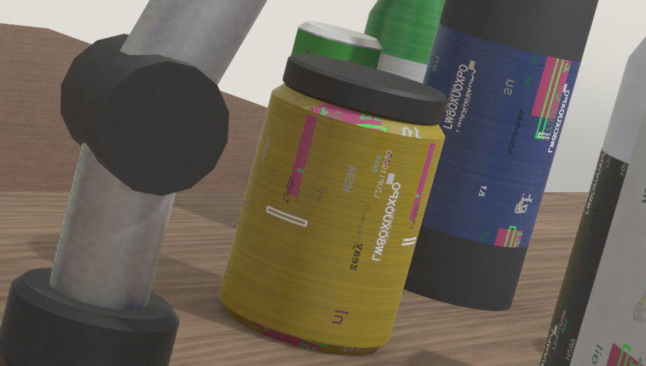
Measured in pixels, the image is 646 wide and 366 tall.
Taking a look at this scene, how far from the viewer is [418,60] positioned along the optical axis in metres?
1.25

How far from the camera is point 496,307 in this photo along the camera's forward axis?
1.09 m

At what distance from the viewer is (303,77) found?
882mm

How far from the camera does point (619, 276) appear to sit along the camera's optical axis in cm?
61.2

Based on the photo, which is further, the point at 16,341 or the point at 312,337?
the point at 312,337

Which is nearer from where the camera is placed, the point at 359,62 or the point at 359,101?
the point at 359,101

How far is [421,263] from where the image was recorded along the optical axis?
1.08 m

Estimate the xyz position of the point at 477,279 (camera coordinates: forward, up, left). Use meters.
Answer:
(1.076, -0.057, -0.091)

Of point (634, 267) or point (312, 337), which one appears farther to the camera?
point (312, 337)

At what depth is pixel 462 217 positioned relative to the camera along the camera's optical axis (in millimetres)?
1067

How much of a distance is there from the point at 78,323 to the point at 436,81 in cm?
40.8

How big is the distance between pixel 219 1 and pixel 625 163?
0.17 m

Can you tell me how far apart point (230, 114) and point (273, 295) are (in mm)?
5305

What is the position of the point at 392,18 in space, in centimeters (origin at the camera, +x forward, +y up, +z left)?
(125.2, 11.3, -4.8)

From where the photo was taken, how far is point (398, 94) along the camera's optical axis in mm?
871

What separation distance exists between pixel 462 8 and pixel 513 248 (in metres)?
0.14

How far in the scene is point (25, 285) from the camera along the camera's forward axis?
738 mm
